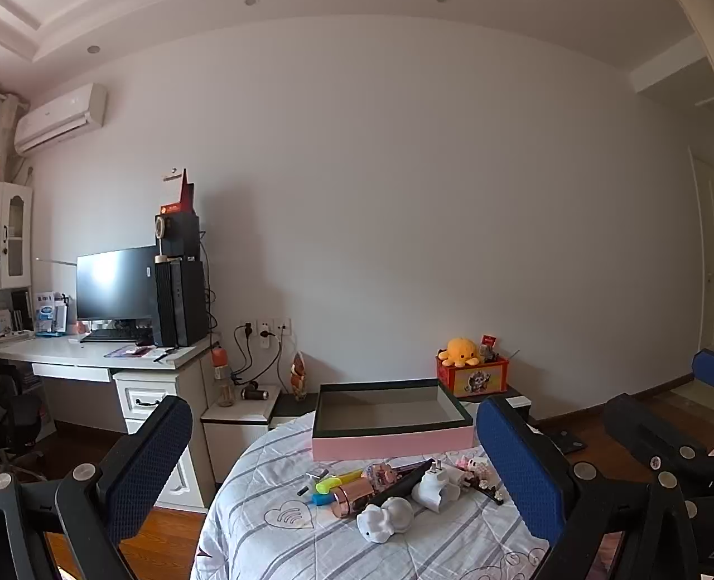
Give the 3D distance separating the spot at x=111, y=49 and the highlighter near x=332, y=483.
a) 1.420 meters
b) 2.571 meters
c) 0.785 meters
b
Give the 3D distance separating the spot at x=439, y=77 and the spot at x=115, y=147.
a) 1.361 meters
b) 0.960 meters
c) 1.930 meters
c
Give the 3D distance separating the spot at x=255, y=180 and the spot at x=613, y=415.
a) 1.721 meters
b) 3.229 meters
a
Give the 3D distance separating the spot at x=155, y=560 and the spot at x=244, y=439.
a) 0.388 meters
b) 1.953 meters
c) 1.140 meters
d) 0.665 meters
d
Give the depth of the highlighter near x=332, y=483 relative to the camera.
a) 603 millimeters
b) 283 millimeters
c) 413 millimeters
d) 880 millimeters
c
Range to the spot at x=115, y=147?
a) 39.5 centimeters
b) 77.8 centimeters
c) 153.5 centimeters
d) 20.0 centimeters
c
